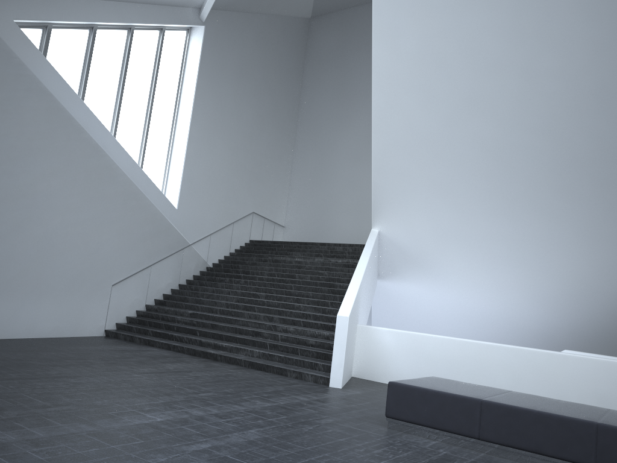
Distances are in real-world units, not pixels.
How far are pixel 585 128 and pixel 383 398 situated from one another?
5.97 meters

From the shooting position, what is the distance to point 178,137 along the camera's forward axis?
16.4 meters

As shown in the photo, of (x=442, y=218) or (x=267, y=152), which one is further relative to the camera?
(x=267, y=152)

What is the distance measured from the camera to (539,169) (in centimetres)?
1072

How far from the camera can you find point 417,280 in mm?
15795

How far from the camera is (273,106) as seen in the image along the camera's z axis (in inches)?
870

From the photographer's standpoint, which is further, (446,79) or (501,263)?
(501,263)

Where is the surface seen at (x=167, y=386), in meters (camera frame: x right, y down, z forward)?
(-2.02, 2.21, 7.64)

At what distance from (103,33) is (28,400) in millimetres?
10397

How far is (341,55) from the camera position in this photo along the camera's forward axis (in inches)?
942

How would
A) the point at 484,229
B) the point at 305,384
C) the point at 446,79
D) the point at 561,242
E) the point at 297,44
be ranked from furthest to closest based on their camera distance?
the point at 297,44, the point at 484,229, the point at 561,242, the point at 446,79, the point at 305,384

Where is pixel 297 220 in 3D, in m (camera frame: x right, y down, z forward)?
(-0.47, -0.49, 23.71)

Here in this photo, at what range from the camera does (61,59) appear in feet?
40.1

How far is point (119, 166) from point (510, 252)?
9.82 m

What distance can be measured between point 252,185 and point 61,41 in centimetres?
951

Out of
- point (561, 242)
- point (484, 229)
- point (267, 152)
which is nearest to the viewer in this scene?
point (561, 242)

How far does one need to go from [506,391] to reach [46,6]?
36.6 feet

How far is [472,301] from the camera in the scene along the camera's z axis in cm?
1483

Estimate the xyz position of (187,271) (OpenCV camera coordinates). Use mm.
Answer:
(-3798, 1254, 16716)

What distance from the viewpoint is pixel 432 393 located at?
632cm

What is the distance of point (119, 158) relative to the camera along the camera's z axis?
13407mm

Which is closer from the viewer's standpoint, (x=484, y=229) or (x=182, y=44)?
(x=484, y=229)

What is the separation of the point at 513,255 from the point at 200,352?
7567 mm
